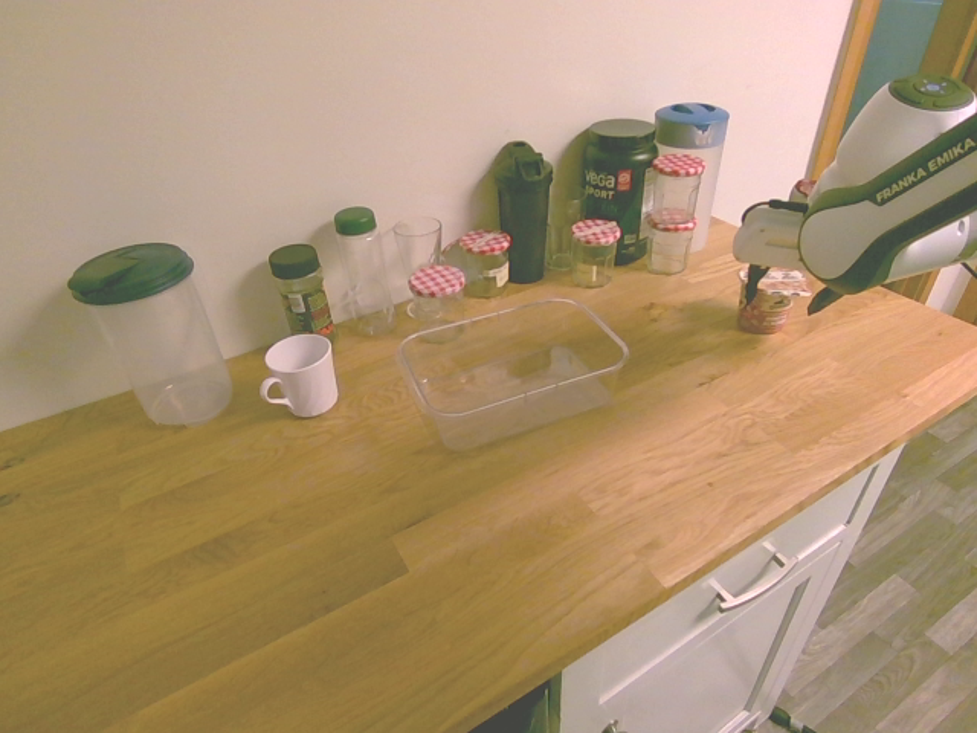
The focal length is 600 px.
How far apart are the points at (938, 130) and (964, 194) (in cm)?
14.2
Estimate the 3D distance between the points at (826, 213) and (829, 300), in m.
0.30
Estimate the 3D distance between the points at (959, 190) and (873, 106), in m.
0.18
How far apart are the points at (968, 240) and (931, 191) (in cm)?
12.0
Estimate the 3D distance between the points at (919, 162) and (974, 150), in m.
0.04
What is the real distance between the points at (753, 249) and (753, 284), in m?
0.08
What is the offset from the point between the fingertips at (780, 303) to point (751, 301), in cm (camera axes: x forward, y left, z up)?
-0.8, 4.4, 0.1
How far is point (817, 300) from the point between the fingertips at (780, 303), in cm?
4.5
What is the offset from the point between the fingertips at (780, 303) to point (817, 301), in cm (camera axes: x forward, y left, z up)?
-2.4, -3.8, 0.0
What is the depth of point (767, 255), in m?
0.75
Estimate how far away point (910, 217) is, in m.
0.47
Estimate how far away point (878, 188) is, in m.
0.49
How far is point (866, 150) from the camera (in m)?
0.58
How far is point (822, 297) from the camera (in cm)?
81.0
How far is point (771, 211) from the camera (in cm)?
70.3
